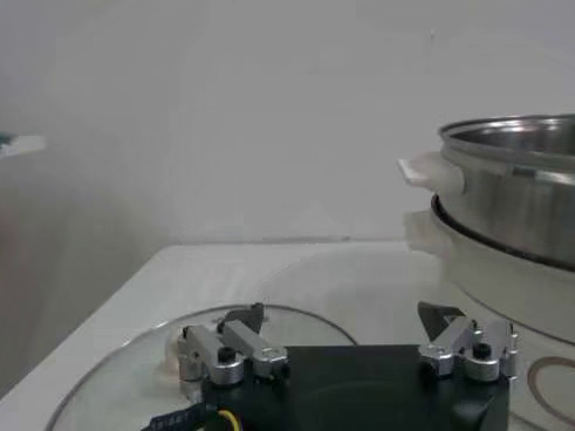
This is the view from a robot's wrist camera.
Measured from the camera, the point at x=248, y=84 is 615 mm away.
distance from the point at x=70, y=130 to the point at x=101, y=200 is roughly 126 mm
In this image, the depth of the point at x=418, y=151 is roughly 612 mm.
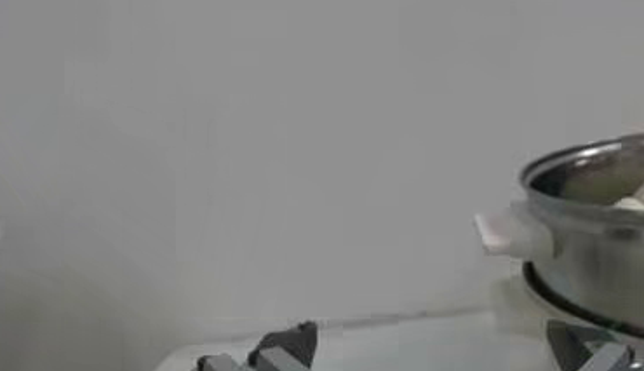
Measured from the camera, the point at x=176, y=279 is 746 mm away.
distance from the point at x=528, y=91 to the point at x=303, y=197 is roughly 296 mm
In this image, the depth of the point at x=169, y=230 is roughly 735 mm.
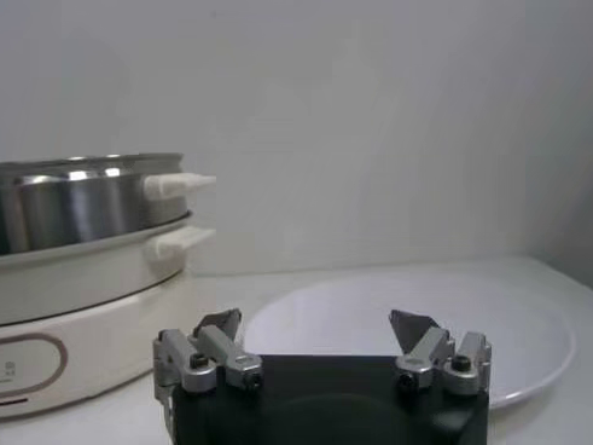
Measured from the camera, the point at x=248, y=380 is 141 mm away.
distance from the point at x=547, y=33 to the point at x=465, y=281 is roughly 418 mm
In this image, the depth of the point at x=547, y=33 is roughly 622 mm.
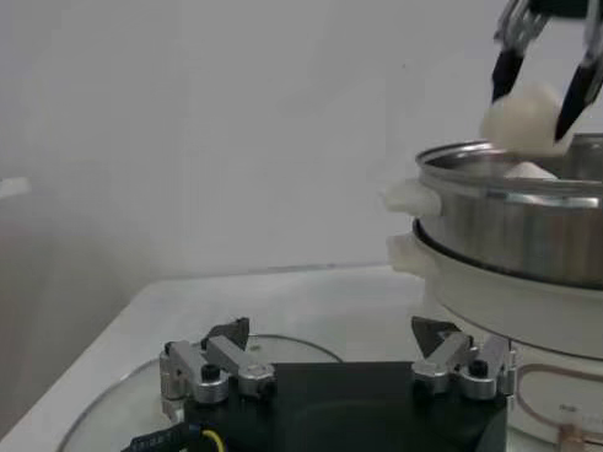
Measured from the camera, the point at x=539, y=195 is 262 mm away.
distance from the point at x=245, y=122 to the point at x=445, y=141 is roughly 325 mm
In this image, the depth of the point at x=245, y=122 is roughly 651 mm.
